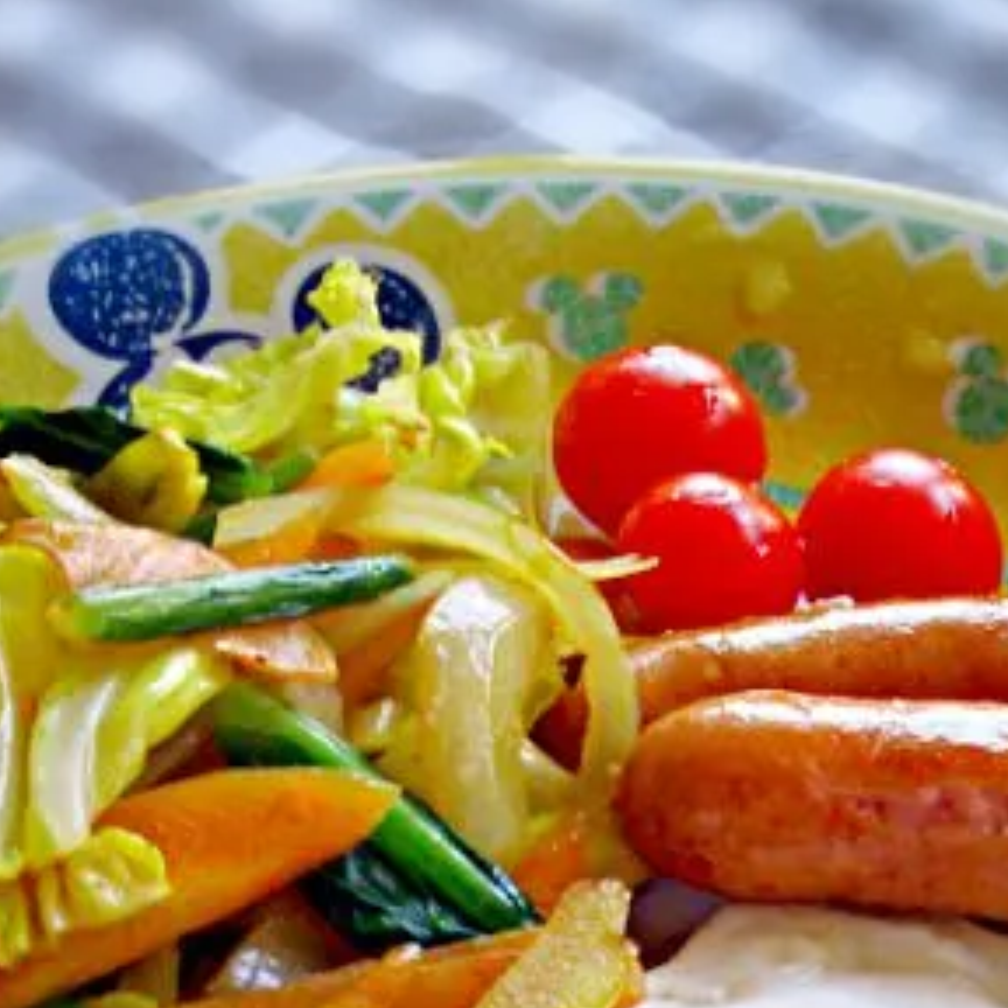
(1) In the real world, how long is the green onion at (x=236, y=600)?
Solution: 0.03 m
(2) How far from the camera would you say the grilled sausage link at (x=1006, y=663) is?
Solution: 0.37 m
(3) distance from camera to the green onion at (x=236, y=600)?
Solution: 0.35 m
